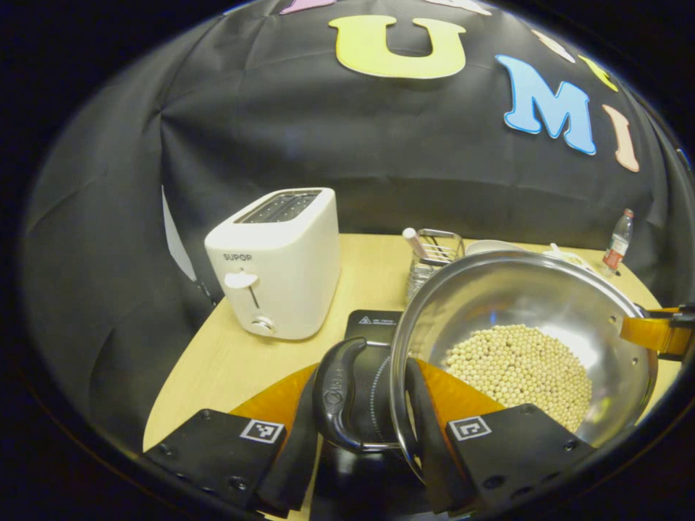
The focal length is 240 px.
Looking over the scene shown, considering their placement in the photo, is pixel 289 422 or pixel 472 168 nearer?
pixel 289 422

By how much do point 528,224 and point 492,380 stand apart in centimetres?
46.8

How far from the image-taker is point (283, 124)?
378mm

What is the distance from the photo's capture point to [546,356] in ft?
0.476

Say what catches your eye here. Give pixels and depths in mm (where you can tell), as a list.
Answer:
- steel pot (521, 340): 170 mm
- induction cooktop (373, 322)
- wire rack (434, 257)

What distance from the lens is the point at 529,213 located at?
40.5 cm

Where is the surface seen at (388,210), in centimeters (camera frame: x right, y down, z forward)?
(8.5, -11.8, 46.8)

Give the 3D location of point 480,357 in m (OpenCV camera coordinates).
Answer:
(0.118, 0.099, 0.166)

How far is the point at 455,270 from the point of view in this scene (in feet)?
0.569

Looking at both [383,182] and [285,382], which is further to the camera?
[383,182]

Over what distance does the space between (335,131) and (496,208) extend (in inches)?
14.92

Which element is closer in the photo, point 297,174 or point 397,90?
point 397,90

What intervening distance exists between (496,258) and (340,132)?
1.219 ft

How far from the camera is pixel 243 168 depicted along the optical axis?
0.445 m

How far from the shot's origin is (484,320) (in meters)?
0.196

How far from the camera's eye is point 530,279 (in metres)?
0.187

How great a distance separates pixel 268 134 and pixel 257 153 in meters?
0.054

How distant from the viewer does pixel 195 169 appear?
443 mm
